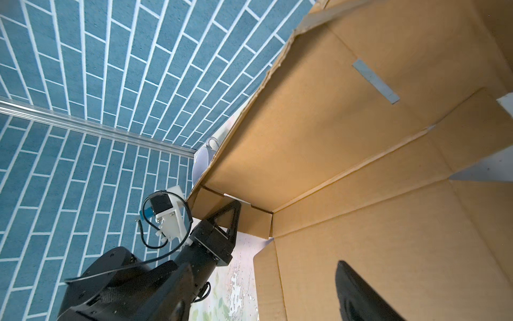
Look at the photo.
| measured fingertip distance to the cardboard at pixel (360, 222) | 7.3 inches |
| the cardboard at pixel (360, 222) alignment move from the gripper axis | 5.0 inches to the right, 2.9 inches down |
